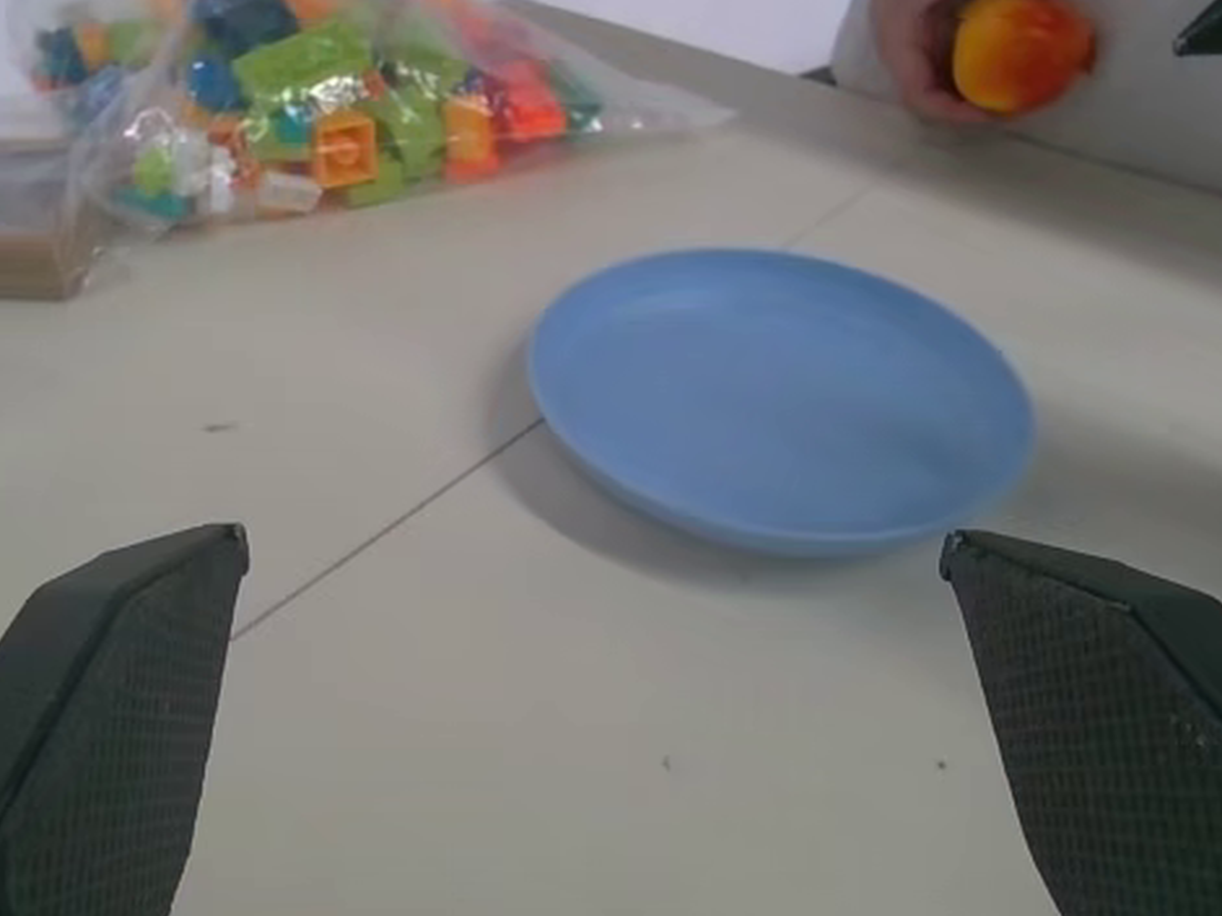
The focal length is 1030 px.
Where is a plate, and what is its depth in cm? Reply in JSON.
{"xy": [810, 398], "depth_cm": 42.2}
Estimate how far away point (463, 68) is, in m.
0.584
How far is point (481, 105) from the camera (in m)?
0.582
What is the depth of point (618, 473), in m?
0.378
